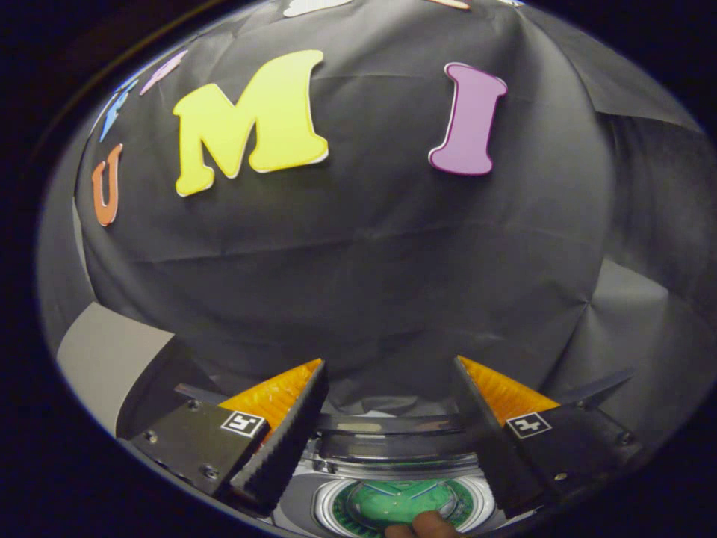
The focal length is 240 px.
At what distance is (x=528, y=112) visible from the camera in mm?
288

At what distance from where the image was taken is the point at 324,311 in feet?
1.85

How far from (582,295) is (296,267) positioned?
64.4 centimetres

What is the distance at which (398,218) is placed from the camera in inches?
17.78

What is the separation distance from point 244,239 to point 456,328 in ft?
1.85

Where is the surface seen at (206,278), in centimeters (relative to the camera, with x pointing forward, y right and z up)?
(55.4, -41.6, -2.6)

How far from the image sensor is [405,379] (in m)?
0.65

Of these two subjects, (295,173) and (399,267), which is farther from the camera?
(399,267)

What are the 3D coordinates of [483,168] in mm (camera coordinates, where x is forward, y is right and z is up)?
(390, 239, 233)

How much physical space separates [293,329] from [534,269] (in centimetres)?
61.1

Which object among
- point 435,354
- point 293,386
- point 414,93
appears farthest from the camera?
point 435,354

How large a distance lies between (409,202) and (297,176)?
0.22 metres

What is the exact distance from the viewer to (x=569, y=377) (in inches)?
13.80

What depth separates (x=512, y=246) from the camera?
1.456 feet

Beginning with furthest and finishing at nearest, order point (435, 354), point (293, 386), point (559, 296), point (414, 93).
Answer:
point (435, 354), point (559, 296), point (414, 93), point (293, 386)

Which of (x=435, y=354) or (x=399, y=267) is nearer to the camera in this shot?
(x=399, y=267)

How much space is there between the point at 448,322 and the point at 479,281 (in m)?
0.14

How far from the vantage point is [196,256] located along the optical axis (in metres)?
0.52

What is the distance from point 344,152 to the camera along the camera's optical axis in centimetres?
38.2

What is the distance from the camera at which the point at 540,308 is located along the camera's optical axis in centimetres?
44.0

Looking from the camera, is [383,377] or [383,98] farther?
[383,377]

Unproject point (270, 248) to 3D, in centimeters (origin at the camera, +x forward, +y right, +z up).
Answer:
(49.0, -18.9, 5.0)

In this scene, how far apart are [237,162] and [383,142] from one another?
0.28 meters
